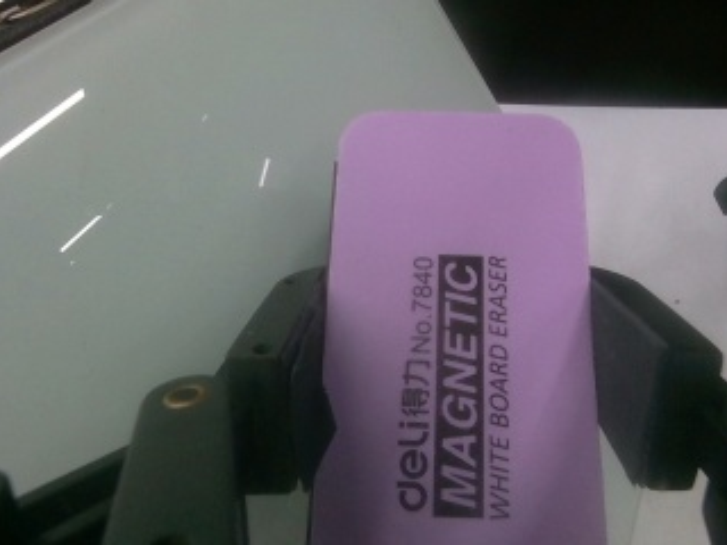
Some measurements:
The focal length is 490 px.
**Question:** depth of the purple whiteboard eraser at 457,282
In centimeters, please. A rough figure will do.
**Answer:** The purple whiteboard eraser at 457,282 is at a depth of 8cm.

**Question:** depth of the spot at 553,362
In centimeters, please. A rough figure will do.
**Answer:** The spot at 553,362 is at a depth of 8cm.

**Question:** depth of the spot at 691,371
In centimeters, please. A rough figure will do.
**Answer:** The spot at 691,371 is at a depth of 6cm.

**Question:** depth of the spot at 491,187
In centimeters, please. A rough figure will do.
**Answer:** The spot at 491,187 is at a depth of 9cm.

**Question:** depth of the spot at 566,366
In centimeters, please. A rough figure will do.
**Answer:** The spot at 566,366 is at a depth of 8cm.

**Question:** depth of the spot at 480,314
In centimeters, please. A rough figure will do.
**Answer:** The spot at 480,314 is at a depth of 8cm.

